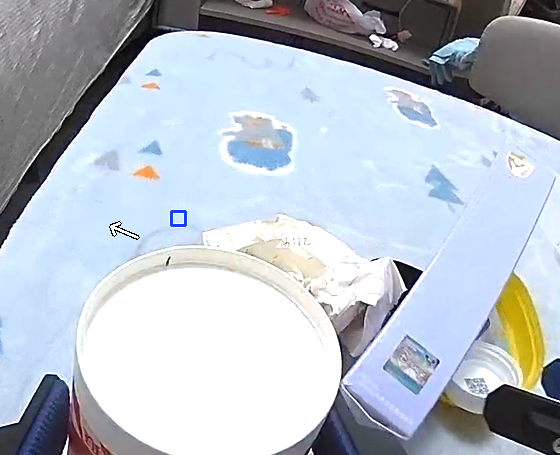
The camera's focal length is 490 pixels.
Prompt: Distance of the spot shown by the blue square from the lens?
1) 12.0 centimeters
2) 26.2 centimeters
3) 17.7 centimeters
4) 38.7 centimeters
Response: 2

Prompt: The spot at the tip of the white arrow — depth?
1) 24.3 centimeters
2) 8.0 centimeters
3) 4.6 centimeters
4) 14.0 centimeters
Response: 1

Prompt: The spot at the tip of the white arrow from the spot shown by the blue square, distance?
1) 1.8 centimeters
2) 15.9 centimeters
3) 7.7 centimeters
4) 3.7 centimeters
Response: 4

